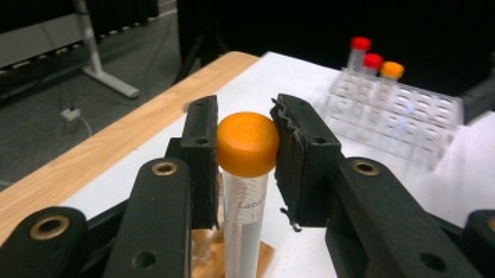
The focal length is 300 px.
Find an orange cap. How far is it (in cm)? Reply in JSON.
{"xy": [248, 142], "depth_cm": 8.3}
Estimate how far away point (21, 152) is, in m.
1.303
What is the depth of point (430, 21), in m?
0.866
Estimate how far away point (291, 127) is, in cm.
8.1
